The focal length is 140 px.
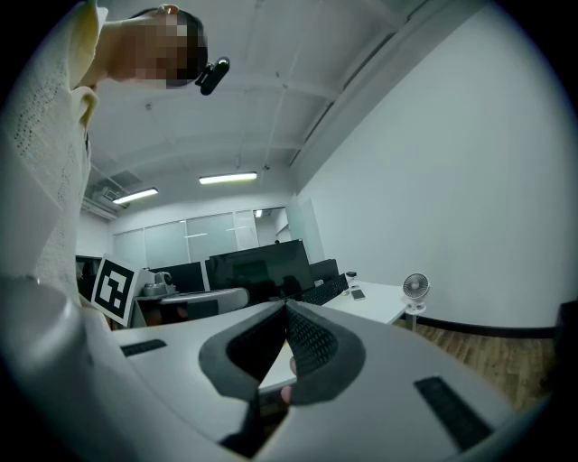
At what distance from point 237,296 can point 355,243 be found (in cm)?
193.7

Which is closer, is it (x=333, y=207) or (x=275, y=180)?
(x=333, y=207)

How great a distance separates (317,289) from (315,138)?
294.4cm

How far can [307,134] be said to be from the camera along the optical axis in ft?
8.785

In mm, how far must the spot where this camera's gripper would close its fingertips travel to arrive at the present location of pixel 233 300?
80

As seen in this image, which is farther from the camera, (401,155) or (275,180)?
(275,180)

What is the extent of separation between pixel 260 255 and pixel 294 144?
295.8 cm

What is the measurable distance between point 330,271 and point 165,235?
3.405 metres

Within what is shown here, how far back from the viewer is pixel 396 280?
4.104ft

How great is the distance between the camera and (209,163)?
2771 millimetres

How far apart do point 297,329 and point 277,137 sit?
3.418 metres

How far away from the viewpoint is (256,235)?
3.144m

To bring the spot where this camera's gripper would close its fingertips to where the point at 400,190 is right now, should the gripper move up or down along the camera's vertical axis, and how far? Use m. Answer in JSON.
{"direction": "up", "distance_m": 0.469}

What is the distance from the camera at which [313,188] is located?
2.690 m

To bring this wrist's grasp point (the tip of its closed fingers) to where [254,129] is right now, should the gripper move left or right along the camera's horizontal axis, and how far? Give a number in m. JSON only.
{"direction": "left", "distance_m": 0.673}

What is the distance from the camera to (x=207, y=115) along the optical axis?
1679 mm

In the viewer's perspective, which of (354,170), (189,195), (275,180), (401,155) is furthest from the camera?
(275,180)

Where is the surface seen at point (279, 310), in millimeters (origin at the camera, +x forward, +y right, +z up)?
(95, -7, -60)

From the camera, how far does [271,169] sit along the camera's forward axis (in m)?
3.504

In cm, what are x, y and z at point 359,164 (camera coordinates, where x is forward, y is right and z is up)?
(154.3, 92.0, 87.3)

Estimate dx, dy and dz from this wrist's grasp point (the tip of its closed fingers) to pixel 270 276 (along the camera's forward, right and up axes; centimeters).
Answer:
(69.1, -10.3, -21.7)

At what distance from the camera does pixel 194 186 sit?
278.7 cm

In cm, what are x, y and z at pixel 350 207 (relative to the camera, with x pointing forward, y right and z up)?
(182.2, 88.2, 35.5)

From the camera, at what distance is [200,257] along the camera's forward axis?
265.6 cm

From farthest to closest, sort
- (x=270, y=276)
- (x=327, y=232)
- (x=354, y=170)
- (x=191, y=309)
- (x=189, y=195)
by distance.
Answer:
1. (x=189, y=195)
2. (x=327, y=232)
3. (x=354, y=170)
4. (x=270, y=276)
5. (x=191, y=309)

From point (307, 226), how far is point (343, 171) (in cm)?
145.6

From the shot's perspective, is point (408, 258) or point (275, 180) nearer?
point (408, 258)
